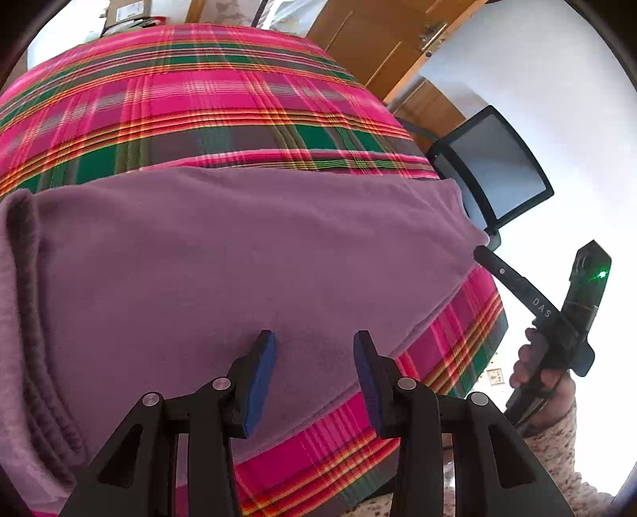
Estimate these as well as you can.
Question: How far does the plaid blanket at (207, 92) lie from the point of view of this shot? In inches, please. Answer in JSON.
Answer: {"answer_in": 7.1}

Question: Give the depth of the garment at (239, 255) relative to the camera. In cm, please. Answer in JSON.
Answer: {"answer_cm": 13.0}

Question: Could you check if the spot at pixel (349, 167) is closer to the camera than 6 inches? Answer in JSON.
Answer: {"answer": false}

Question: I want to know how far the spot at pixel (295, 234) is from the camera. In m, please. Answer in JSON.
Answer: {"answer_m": 0.150}

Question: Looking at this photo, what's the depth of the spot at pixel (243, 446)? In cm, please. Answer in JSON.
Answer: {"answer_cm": 9.6}

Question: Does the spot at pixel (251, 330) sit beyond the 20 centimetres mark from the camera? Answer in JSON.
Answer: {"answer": false}

